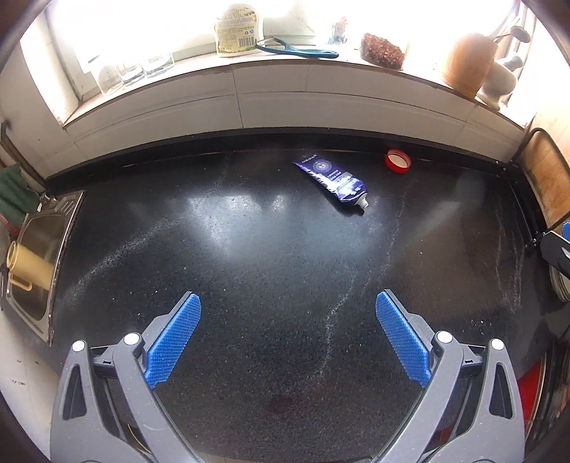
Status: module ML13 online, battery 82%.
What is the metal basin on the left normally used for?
It is a sink, normally used for washing things.
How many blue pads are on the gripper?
There are two blue pads on the gripper.
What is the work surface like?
It is a glossy black countertop with pale veins.
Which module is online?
Module ML13 is online.
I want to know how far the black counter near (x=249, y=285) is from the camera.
276 millimetres
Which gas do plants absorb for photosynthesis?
Carbon dioxide
